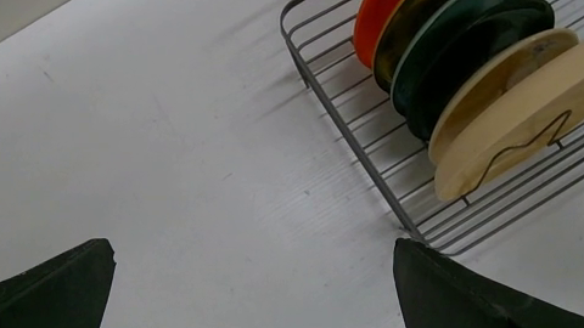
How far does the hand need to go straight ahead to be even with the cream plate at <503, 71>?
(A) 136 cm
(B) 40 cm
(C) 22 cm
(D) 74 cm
(C)
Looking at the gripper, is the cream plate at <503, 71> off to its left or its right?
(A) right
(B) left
(A)
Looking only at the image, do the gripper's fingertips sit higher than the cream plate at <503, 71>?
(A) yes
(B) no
(B)
